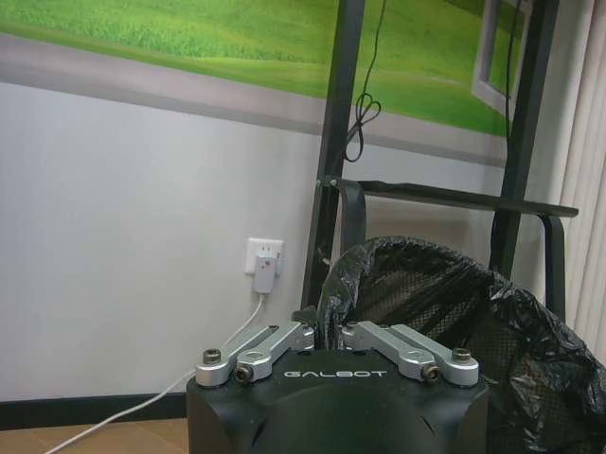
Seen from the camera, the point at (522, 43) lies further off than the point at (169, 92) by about 9.6 in.
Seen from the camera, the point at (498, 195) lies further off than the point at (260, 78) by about 9.8 in.
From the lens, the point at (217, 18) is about 30.8 in away.
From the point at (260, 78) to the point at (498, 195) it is 29.3 in.
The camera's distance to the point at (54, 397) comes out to 30.8 in.
